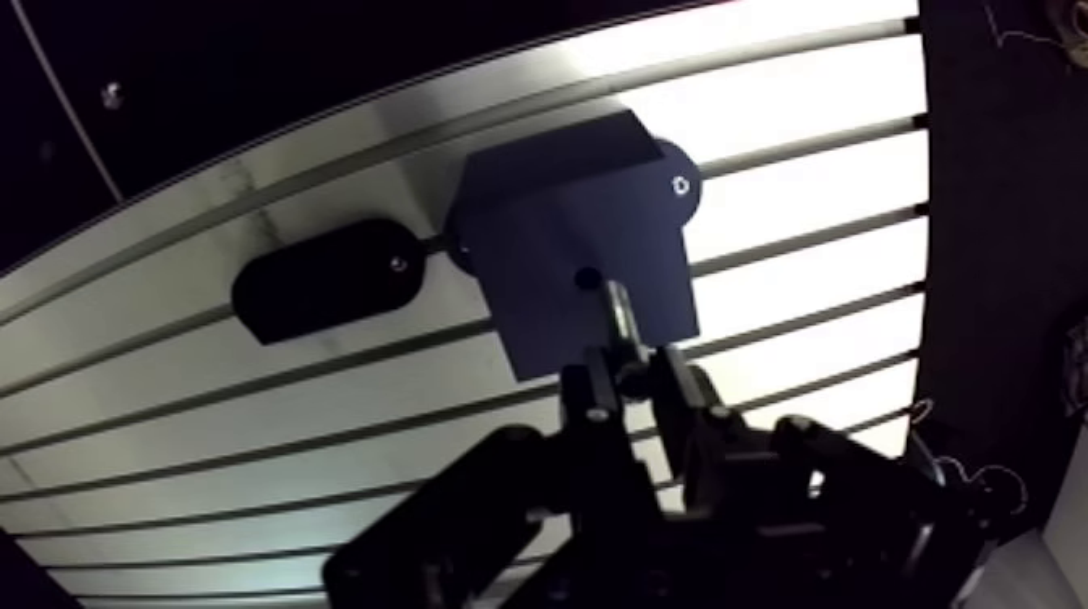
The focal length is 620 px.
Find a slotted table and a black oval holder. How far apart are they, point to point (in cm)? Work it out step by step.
Slotted table: at (808, 211), depth ≈ 28.0 cm
Black oval holder: at (324, 279), depth ≈ 28.4 cm
Gap in the image plane ≈ 23.7 cm
Depth gap = 28.4 - 28.0 = 0.4 cm
Straight-line distance = √(gap in the image plane² + depth gap²) = √(23.7² + 0.4²) = 23.7 cm
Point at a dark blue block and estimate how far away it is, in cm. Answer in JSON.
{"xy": [567, 243], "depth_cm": 21.3}
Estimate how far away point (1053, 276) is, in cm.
140.5
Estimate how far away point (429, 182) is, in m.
0.273
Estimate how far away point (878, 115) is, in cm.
25.3
